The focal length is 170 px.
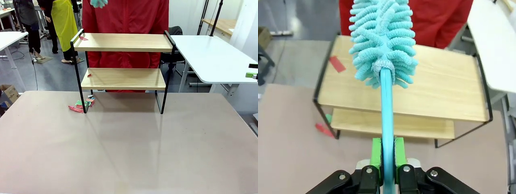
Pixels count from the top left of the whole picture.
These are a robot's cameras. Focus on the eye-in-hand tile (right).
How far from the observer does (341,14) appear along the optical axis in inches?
24.95

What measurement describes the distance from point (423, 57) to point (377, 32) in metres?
0.306

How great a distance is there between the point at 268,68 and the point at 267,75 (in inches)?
3.13

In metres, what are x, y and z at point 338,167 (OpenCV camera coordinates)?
(-0.177, 0.262, 0.592)

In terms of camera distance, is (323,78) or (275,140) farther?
(275,140)

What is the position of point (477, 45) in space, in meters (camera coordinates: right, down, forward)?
(0.602, -0.342, 1.016)

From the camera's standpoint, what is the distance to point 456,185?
0.274ft

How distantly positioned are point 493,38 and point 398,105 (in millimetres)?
1175

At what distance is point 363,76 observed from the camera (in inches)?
6.28

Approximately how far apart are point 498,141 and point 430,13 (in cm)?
67.4

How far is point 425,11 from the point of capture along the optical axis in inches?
21.26

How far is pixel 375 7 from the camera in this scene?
14.9 cm

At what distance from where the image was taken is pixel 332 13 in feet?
7.351

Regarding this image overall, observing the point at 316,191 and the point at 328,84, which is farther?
the point at 328,84

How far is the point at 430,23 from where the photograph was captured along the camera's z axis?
581mm

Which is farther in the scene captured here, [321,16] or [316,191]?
[321,16]

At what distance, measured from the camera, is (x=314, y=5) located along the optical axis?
7.549 feet
